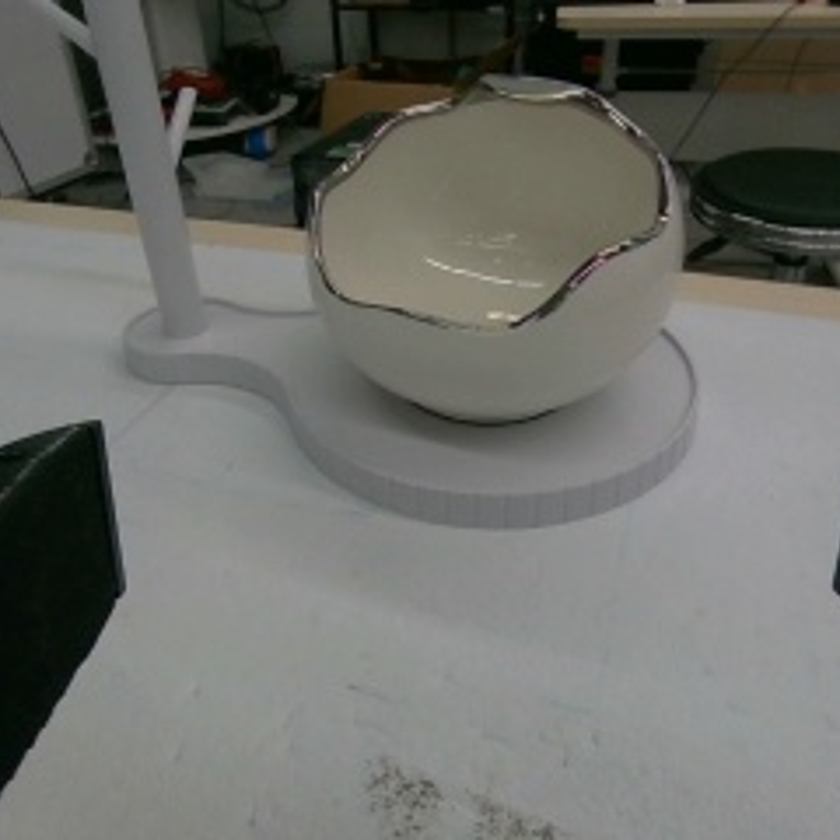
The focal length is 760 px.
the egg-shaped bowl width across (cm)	12.6
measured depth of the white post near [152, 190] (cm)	31.9
